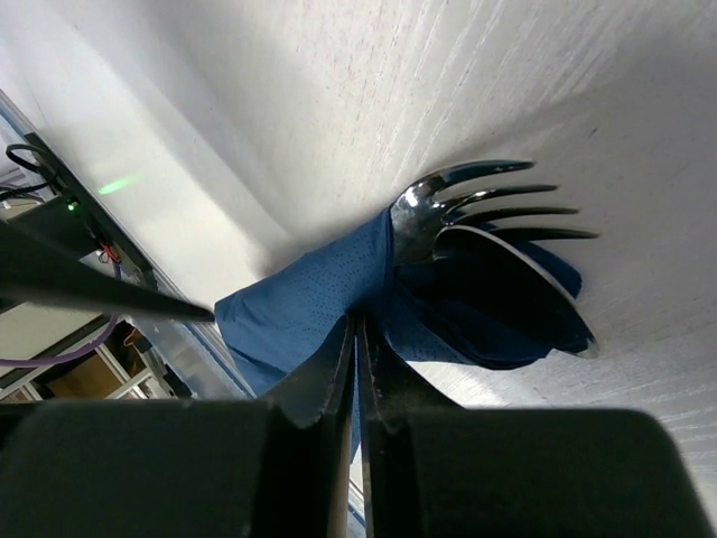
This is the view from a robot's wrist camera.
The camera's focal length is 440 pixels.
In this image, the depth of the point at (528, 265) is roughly 95 mm.
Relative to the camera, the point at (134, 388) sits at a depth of 2560 mm.
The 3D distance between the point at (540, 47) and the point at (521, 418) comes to 64 mm.
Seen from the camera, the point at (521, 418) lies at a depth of 33 mm.
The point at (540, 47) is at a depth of 71 mm.
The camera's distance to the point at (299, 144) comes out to 132 mm.
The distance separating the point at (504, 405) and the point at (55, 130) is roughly 406 mm.
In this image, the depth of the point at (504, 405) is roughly 139 mm.
